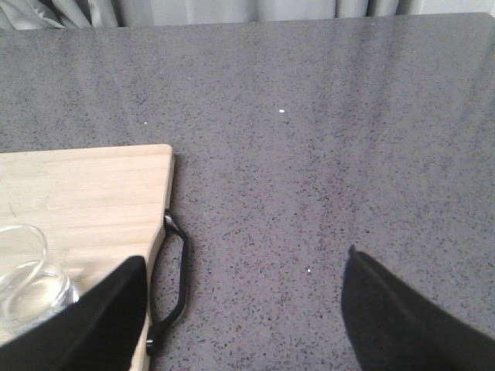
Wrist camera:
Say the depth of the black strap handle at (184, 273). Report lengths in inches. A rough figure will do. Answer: About 11 in
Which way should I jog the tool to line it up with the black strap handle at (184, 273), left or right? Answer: Left
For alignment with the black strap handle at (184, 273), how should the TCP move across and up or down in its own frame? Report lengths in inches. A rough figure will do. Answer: Left by 2 in, down by 4 in
